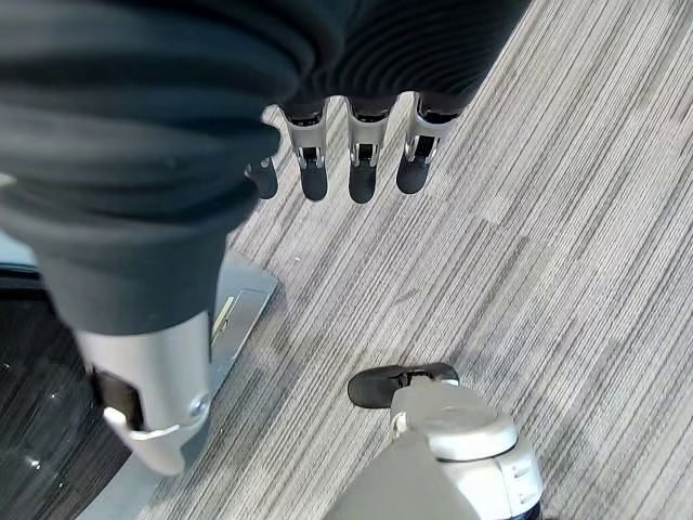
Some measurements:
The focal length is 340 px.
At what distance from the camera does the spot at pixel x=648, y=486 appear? approx. 46.4 cm
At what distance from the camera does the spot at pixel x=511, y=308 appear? approx. 53.3 cm
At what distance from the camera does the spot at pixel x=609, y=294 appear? approx. 50.1 cm
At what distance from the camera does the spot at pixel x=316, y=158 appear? approx. 15.5 cm
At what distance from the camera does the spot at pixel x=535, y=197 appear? approx. 54.1 cm
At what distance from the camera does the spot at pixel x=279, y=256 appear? approx. 66.5 cm
